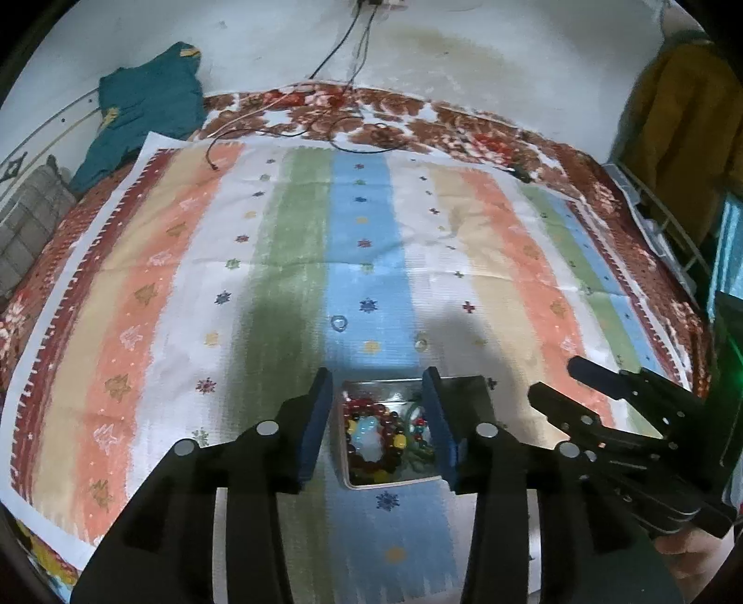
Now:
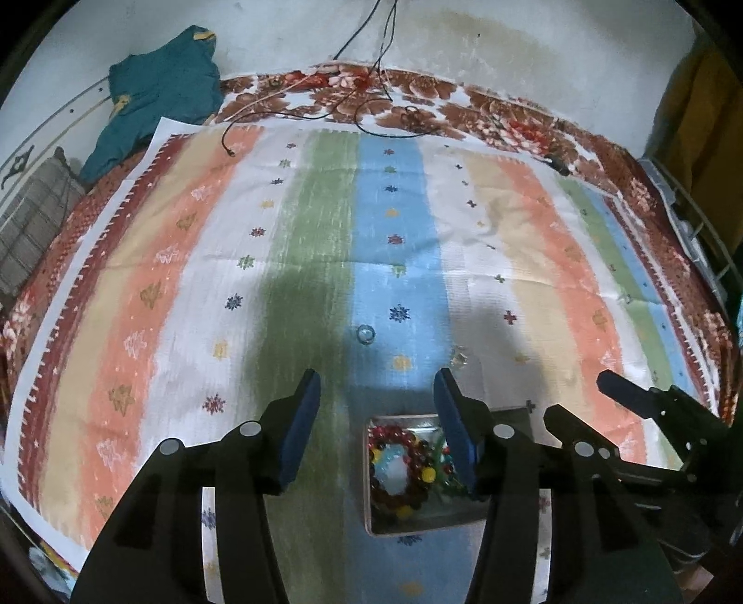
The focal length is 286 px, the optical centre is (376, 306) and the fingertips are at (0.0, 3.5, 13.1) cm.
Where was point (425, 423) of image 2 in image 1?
[394, 396]
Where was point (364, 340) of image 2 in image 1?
[338, 328]
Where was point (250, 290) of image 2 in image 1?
[237, 287]
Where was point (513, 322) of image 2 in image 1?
[472, 311]
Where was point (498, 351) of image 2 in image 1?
[458, 336]
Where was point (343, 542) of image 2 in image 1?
[326, 509]
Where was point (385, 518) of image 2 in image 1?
[363, 482]
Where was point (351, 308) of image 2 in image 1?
[326, 301]
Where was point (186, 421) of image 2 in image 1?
[180, 402]
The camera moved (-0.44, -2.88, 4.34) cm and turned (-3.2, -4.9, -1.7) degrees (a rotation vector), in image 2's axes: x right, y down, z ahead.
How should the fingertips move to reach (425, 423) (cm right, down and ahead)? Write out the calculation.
In image 1: (394, 396)
Lens distortion: too large to triangulate
Depth ~ 22.0 cm
Right of the camera ~ 4.0 cm
Down from the camera ~ 9.6 cm
Offset = (right, down, depth) - fingertips = (4.0, 9.6, 22.0) - (0.0, 3.5, 13.1) = (4.0, 6.1, 8.9) cm
Between the fingers? no
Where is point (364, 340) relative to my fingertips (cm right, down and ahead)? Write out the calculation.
In image 1: (338, 328)
Lens distortion: small
Without the rotation = (338, 328) rotated by (3.2, 4.9, 1.7) degrees = (362, 311)
Shift in y = 311 - 340 = -29 px
Pixels from centre = 311 - 306 = 5 px
Depth = (focal length * move down - pixels from centre * move ahead) / shift = (286 * (-2.88) - 5 * 4.34) / (-29) = (-823.68 - 21.7) / (-29) = -845.38 / (-29) = 29.2 cm
Right of the camera = (x - centre x) * depth / focal length = (364 - 376) * 29.2 / 286 = -1.2 cm
Down from the camera = (y - centre y) * depth / focal length = (340 - 306) * 29.2 / 286 = 3.5 cm
Offset = (right, down, depth) - fingertips = (-1.2, 3.5, 29.2) - (0.0, 3.5, 13.1) = (-1.2, 0.0, 16.1) cm
Between the fingers? no
